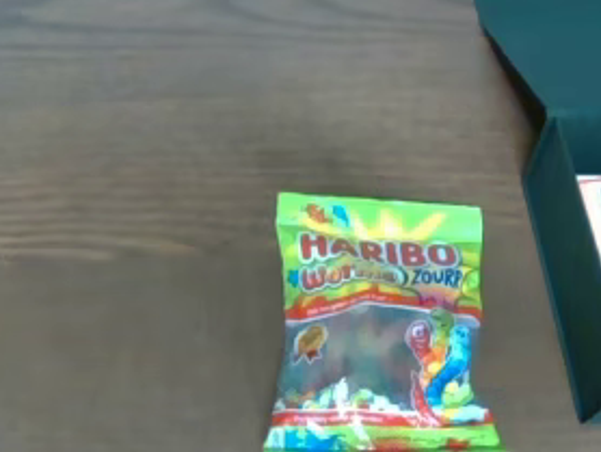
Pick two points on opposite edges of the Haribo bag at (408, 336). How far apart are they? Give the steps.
Real size ≈ 12.2 cm
Edges: (285, 329), (477, 341)
Apparent size = √((477 − 285)² + (341 − 329)²) = 192 px
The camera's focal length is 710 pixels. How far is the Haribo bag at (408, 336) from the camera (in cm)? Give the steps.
Depth = focal length × real size / apparent size = 710 × 12.2 / 192 = 45.1 cm
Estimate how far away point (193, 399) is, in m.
0.45
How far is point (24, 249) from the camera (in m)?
0.51
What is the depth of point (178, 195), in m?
0.52
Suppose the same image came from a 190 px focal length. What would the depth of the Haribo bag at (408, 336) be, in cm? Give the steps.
Depth = focal length × real size / apparent size = 190 × 12.2 / 192 = 12.1 cm
